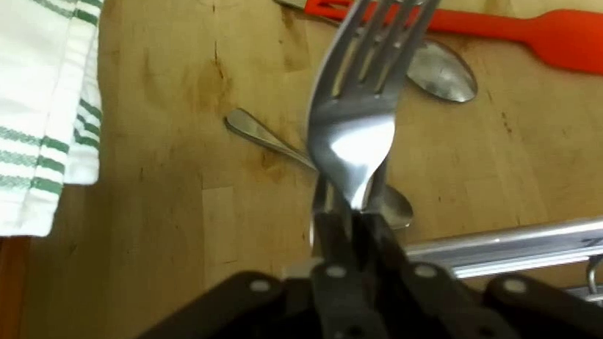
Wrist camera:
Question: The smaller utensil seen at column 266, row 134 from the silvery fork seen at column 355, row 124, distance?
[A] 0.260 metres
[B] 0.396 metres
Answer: [A]

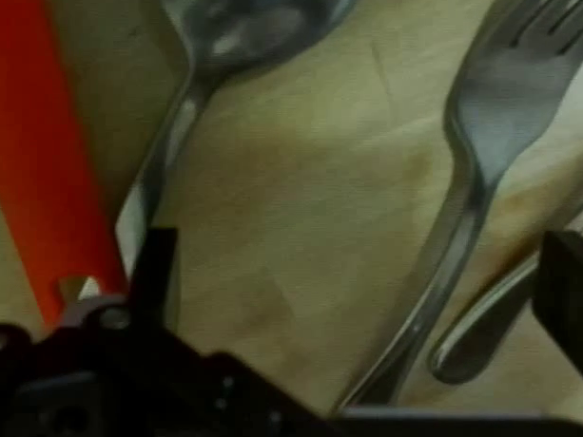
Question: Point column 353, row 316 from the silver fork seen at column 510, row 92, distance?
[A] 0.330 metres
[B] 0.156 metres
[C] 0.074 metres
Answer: [C]

